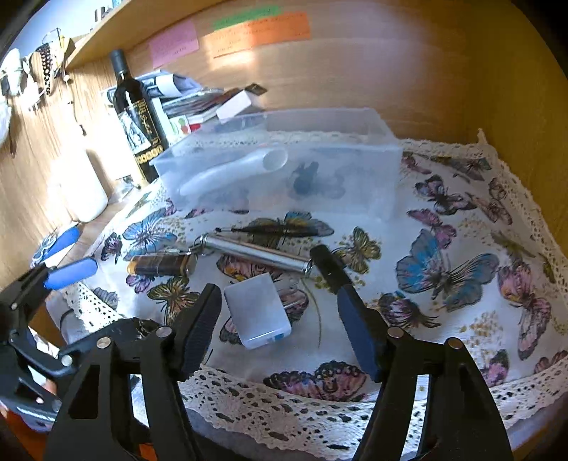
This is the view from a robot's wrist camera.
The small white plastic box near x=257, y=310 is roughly 2.9 cm across.
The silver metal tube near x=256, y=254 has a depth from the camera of 17.3 cm.
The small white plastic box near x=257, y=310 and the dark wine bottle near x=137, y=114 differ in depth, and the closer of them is the small white plastic box.
